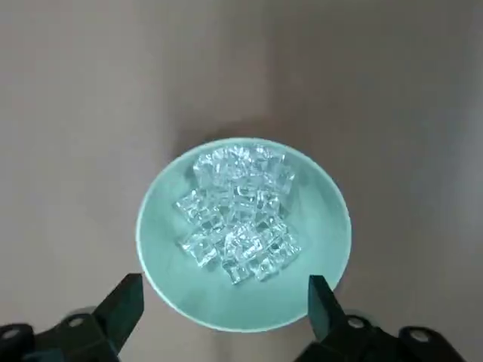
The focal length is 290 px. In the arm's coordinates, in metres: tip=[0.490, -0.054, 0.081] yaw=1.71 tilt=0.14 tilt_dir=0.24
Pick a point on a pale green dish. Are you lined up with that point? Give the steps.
Pale green dish: pixel (332, 242)
Where the gripper would land: (232, 229)
Offset right in the image ≈ 0.069 m
Offset up in the image ≈ 0.000 m
Image right, in the arm's axes = (cos(yaw), sin(yaw)) = (cos(1.71), sin(1.71)) = (-0.139, 0.990)
Image up, in the arm's axes = (-sin(yaw), cos(yaw)) = (-0.990, -0.139)
Move = offset right × image right + offset up × image up = 0.069 × (-0.139, 0.990) + 0.000 × (-0.990, -0.139) = (-0.010, 0.068) m
Target = tip + move = (0.490, -0.054) + (-0.010, 0.068) = (0.480, 0.014) m
Length of the move = √((-0.010)² + 0.068²) = 0.069 m
Lined up (within 0.02 m)? 0.069 ≥ 0.02, so no
